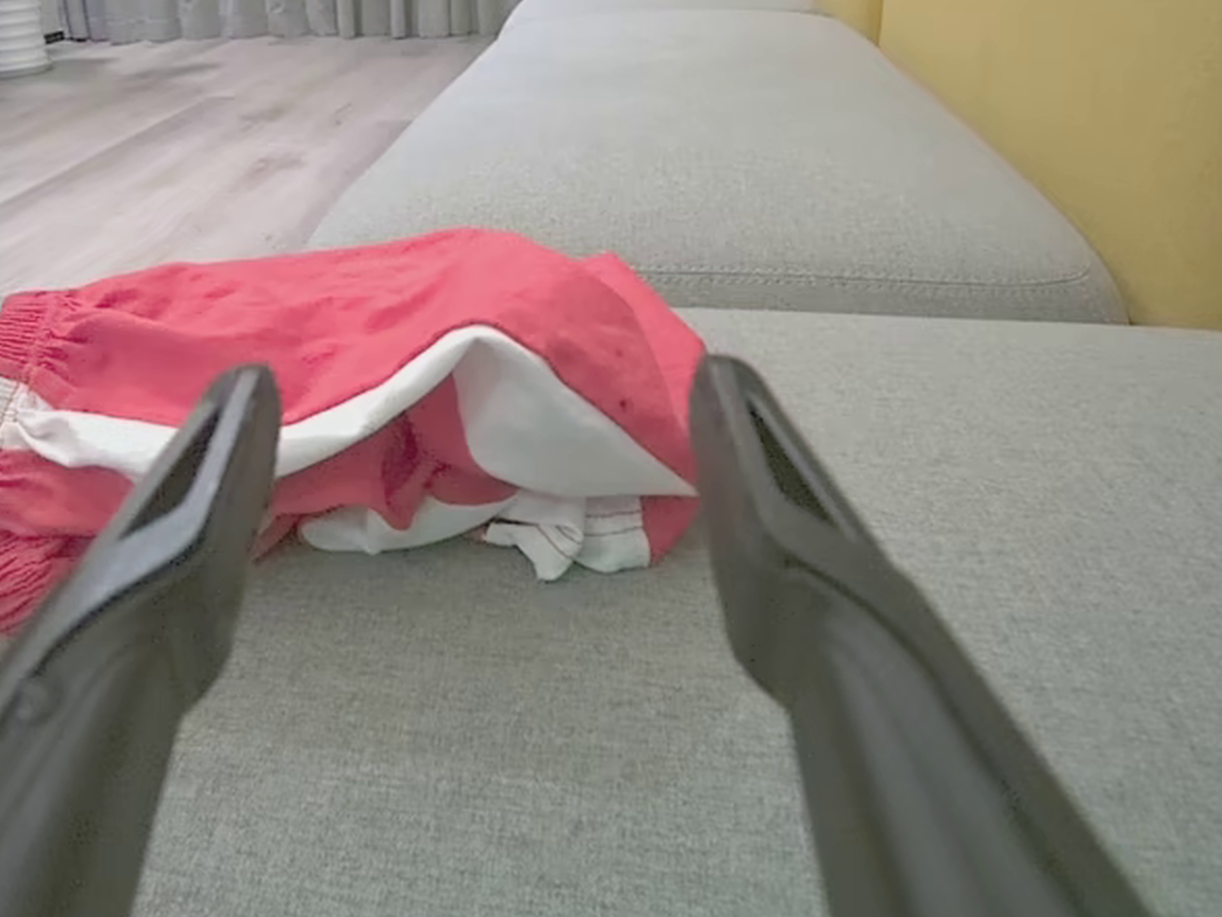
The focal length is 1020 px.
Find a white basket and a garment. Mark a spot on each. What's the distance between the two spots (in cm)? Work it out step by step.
White basket: pixel (11, 55), depth ≈ 330.9 cm
Garment: pixel (481, 360), depth ≈ 25.0 cm
Offset across the image ≈ 171.1 cm
Depth offset = 330.9 - 25.0 = 305.9 cm
Total distance = √(offset across the image² + depth offset²) = √(171.1² + 305.9²) = 350.5 cm
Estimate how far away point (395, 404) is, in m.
0.25
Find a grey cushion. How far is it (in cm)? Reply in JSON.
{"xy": [711, 142], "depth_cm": 79.1}
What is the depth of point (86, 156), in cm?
234.1
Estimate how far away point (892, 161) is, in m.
0.77
